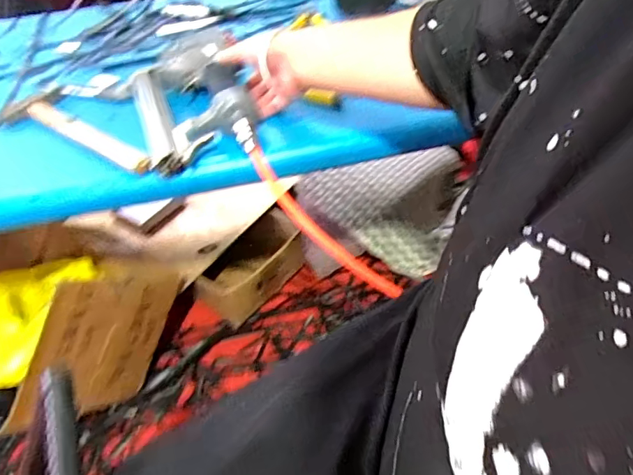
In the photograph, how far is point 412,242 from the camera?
1.062 m

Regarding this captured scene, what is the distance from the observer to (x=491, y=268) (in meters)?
0.189

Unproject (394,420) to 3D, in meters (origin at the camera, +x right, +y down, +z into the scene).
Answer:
(0.049, 0.116, 0.300)

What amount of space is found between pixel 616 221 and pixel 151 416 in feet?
2.896

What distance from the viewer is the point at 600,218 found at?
0.161 m

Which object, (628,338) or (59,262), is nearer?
(628,338)

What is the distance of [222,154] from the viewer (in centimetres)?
57.7

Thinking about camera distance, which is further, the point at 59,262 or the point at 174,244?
the point at 174,244

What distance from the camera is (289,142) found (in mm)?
586

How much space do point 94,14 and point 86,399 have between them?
0.710 m

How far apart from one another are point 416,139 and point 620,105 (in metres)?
0.435

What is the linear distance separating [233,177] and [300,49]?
17.0 centimetres

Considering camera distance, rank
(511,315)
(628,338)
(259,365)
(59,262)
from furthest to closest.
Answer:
1. (259,365)
2. (59,262)
3. (511,315)
4. (628,338)

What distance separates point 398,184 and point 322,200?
174 millimetres

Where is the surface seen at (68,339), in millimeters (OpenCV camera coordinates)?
(-371, 152, 718)

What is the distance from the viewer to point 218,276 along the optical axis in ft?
3.478

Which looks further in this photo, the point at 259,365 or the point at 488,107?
the point at 259,365

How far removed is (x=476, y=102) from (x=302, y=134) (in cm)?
26.0

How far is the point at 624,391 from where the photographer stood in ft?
0.479

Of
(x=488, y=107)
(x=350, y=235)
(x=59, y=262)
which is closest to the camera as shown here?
(x=488, y=107)

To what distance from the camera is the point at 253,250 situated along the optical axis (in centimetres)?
108.3

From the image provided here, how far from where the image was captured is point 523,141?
0.701ft

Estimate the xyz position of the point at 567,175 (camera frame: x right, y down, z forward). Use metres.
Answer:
(0.091, -0.023, 0.173)
